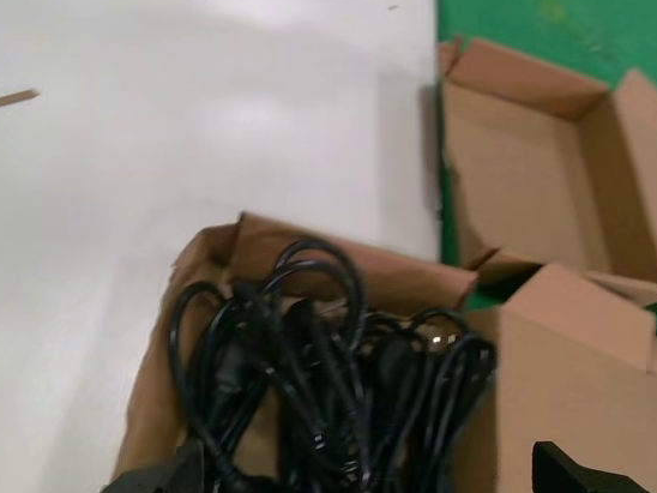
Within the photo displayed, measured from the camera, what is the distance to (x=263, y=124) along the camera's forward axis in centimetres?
42.2

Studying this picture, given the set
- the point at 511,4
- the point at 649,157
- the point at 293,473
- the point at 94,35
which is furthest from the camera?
the point at 511,4

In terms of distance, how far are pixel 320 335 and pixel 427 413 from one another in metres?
0.086

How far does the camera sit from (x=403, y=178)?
1.441 feet

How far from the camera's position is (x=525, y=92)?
0.515 metres

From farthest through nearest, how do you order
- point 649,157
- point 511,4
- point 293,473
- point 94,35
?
point 511,4
point 649,157
point 94,35
point 293,473

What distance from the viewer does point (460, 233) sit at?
1.238ft

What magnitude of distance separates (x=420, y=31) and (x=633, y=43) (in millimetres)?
362

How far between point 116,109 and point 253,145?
0.373 feet

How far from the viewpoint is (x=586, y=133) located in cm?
52.4

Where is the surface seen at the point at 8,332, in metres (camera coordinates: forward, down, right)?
(0.290, 0.054, -0.199)

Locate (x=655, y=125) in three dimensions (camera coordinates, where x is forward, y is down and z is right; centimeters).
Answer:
(55.1, -14.3, 38.7)

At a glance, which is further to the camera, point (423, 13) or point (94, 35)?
point (423, 13)

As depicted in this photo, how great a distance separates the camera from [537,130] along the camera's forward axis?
0.519m

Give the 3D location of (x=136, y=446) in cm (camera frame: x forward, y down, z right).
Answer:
(24.5, 10.6, -10.2)

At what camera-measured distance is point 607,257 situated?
0.462 meters

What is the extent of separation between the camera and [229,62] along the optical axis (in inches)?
17.46

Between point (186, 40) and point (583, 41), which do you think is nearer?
point (186, 40)

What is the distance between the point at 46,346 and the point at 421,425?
9.52 inches

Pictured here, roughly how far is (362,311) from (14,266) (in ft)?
0.757

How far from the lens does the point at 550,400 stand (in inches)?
13.44

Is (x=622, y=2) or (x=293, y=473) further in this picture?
(x=622, y=2)

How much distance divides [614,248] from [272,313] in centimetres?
36.3
